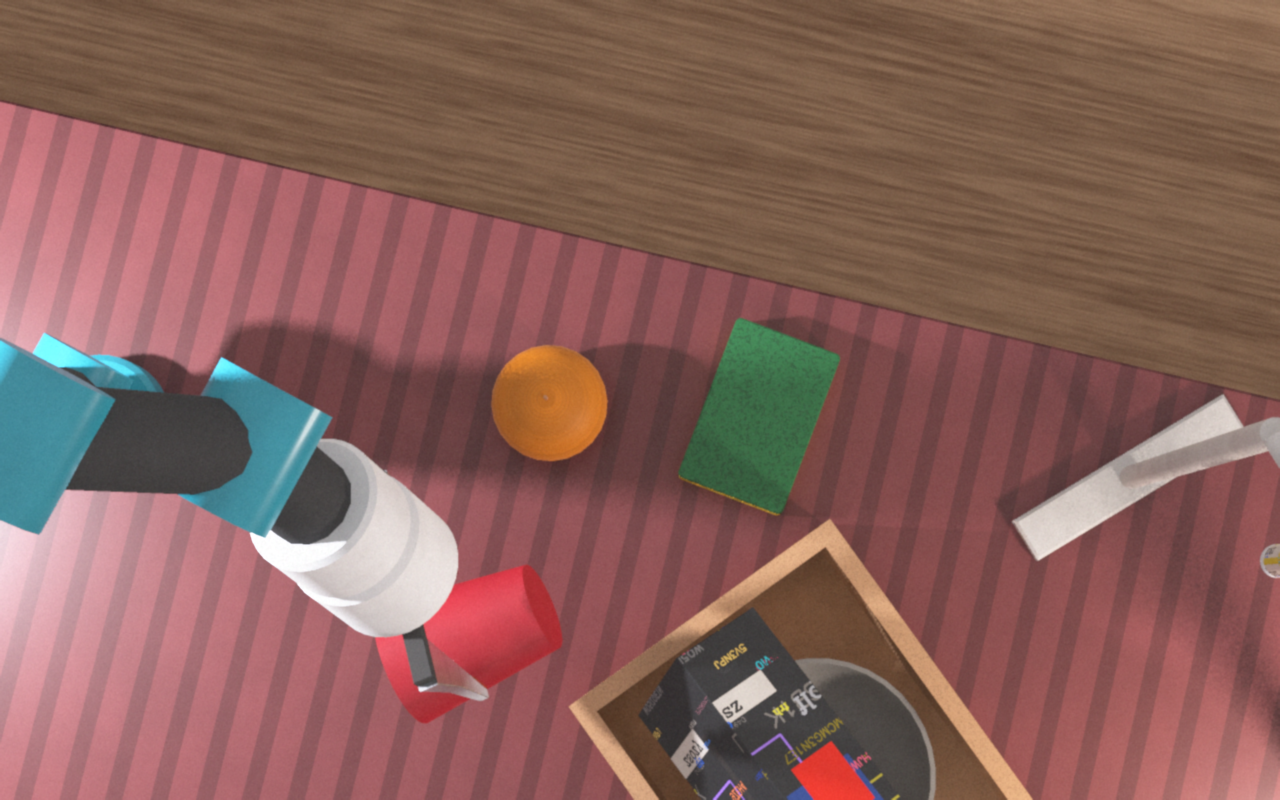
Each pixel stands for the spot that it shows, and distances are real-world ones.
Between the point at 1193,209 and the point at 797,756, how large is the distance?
1088 millimetres

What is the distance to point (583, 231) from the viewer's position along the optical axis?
232.0cm

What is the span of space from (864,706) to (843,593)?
75 millimetres

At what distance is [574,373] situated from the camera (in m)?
1.523

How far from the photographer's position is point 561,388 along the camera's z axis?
4.978 feet

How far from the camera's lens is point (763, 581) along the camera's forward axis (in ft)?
4.909

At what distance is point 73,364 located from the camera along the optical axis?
1.441 metres

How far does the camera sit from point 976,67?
2326 mm

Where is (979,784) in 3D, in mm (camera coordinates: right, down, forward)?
(219, 248, 1553)

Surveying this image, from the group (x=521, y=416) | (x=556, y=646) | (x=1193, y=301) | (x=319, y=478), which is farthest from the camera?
(x=1193, y=301)

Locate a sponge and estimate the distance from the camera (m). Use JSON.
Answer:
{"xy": [759, 416], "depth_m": 1.553}

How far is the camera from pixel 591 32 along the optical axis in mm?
2337

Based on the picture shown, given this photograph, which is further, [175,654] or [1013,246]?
[1013,246]

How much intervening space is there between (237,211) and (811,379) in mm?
398

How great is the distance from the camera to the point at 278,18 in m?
2.346

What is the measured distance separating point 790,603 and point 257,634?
13.76 inches

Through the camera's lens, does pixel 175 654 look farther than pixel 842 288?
No

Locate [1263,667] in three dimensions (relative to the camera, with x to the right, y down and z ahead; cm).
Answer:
(40.4, 17.3, 155.9)
